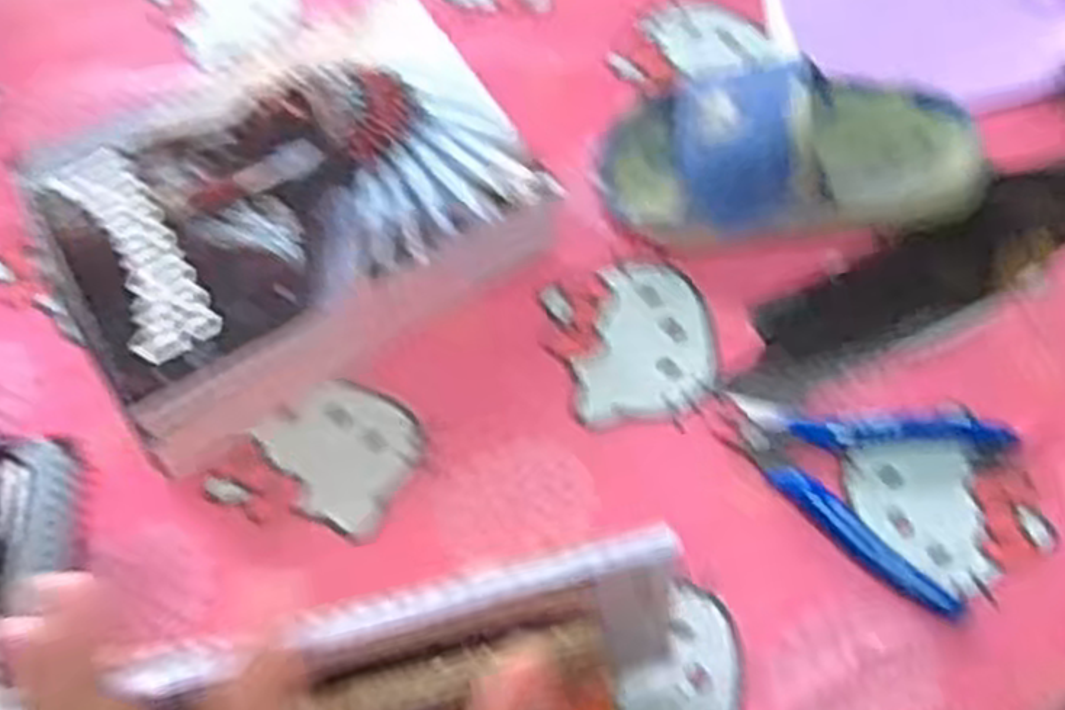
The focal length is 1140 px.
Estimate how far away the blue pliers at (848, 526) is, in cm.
48.1
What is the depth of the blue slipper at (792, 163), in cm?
52.5
